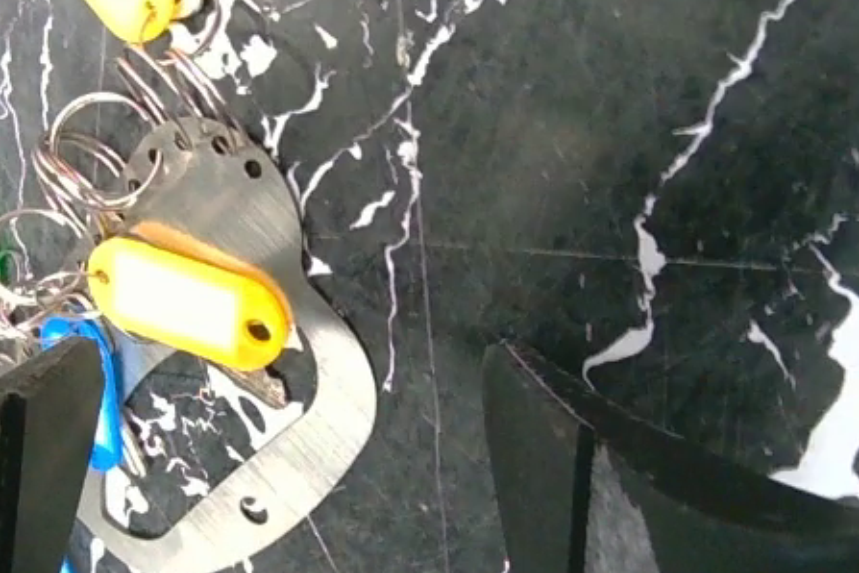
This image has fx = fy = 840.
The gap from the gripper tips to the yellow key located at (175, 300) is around 42mm.
